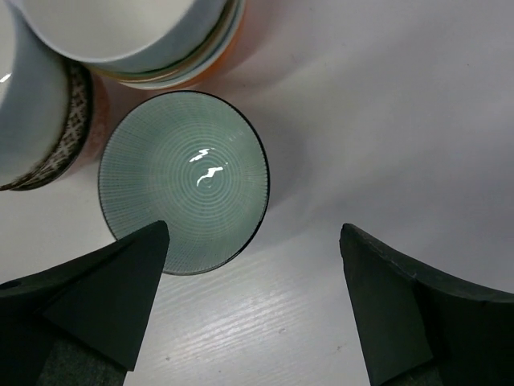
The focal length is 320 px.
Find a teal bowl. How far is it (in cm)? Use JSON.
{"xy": [185, 162], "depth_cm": 23.8}
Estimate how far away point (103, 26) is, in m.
0.176
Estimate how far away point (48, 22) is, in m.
0.166
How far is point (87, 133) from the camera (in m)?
0.205
